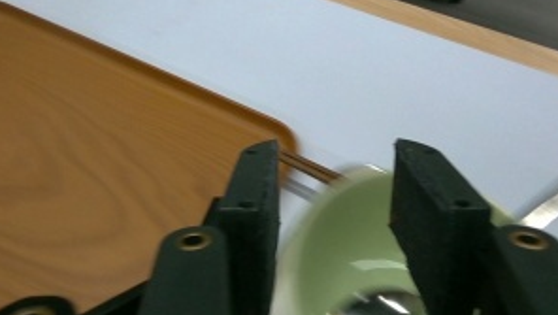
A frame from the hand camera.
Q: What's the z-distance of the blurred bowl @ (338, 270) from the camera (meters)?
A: About 0.220 meters.
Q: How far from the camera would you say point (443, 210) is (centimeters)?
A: Around 7.1 centimeters.
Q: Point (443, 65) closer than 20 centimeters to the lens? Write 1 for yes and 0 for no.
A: 0
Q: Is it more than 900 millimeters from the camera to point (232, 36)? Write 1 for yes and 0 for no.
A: 0
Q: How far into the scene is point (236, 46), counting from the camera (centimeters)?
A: Approximately 40.3 centimeters.
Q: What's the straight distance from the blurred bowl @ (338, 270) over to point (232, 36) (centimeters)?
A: Best guess: 27.9 centimeters.
